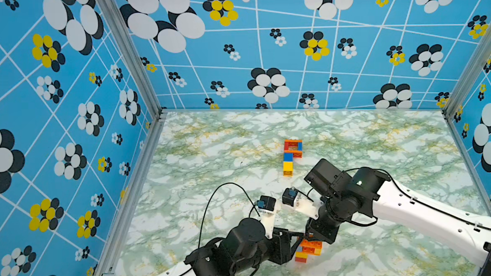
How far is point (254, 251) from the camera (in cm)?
61.2
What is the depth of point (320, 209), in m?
0.69
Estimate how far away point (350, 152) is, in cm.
109.4
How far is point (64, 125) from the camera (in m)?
0.76
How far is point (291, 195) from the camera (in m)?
0.70
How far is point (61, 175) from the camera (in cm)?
75.8
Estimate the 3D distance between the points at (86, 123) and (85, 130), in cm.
2.0
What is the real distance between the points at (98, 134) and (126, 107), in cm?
18.1
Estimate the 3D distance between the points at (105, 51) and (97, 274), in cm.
66.3
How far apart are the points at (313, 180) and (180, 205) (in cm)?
52.6
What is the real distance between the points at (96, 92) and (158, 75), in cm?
27.5
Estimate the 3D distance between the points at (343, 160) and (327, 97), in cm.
28.2
